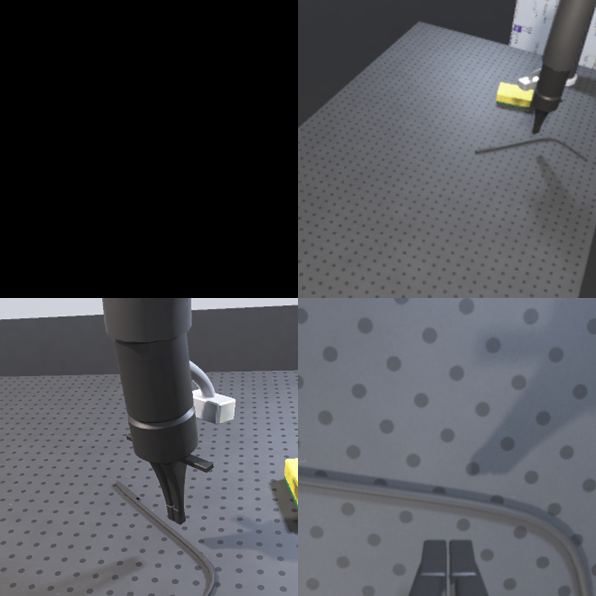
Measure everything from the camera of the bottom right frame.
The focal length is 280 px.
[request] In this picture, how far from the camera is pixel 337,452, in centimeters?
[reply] Around 14 cm.
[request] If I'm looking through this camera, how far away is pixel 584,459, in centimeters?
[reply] Looks like 15 cm.
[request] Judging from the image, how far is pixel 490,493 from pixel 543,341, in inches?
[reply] ~3 in
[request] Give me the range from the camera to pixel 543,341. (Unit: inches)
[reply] Roughly 5 in from the viewpoint.
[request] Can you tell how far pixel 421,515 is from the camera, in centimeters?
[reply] It's roughly 15 cm from the lens.
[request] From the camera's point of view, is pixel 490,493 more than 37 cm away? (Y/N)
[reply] N
